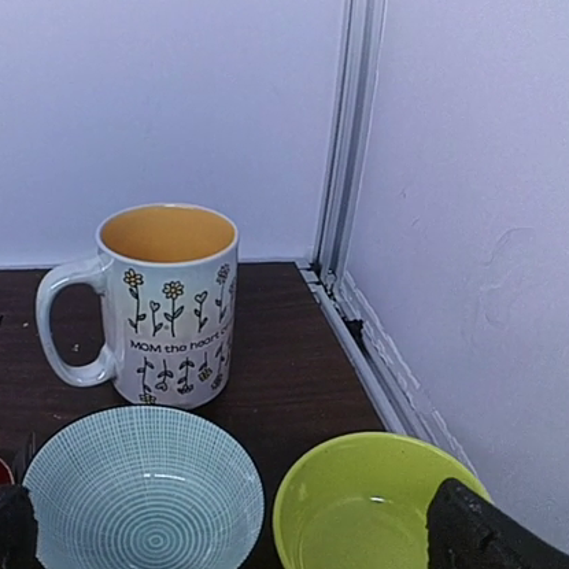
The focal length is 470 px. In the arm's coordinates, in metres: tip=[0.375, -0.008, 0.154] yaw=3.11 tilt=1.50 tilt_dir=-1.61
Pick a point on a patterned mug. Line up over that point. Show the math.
Patterned mug: at (162, 273)
Going straight down, the gripper lands: below the image
Gap right in the image ≈ -0.032 m
Gap up in the image ≈ 0.158 m
Image right, in the arm's axes = (cos(yaw), sin(yaw)) = (cos(3.11), sin(3.11)) = (-1.000, 0.032)
Image up, in the arm's axes = (-sin(yaw), cos(yaw)) = (-0.032, -1.000)
Move = gap right × image right + gap up × image up = -0.032 × (-1.000, 0.032) + 0.158 × (-0.032, -1.000) = (0.027, -0.159) m
Target = tip + move = (0.375, -0.008) + (0.027, -0.159) = (0.402, -0.167) m
Length of the move = √(0.027² + (-0.159)²) = 0.161 m
Lined up before the move (within 0.02 m)? 0.161 ≥ 0.02, so no
